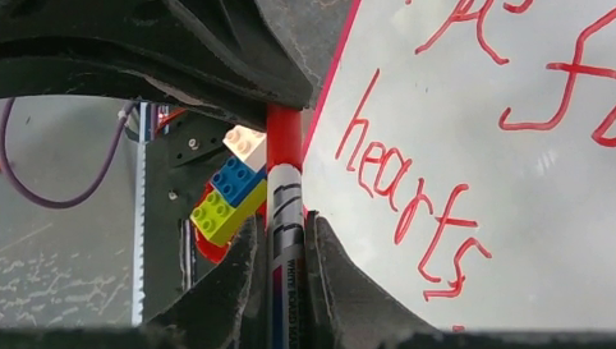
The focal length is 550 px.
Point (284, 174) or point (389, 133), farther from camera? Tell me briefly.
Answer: I think point (389, 133).
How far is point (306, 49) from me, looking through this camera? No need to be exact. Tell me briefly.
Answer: Depth: 53 centimeters.
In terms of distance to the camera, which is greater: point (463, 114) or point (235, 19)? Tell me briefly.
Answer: That's point (463, 114).
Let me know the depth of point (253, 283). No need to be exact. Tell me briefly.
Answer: 10 centimeters.
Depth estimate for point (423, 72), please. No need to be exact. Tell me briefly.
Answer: 30 centimeters from the camera.
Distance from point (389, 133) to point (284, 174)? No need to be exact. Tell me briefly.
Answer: 18 centimeters or so.
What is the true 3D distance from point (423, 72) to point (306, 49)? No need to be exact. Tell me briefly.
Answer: About 25 centimeters apart.
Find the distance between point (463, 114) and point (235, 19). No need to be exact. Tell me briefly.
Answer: About 15 centimeters apart.
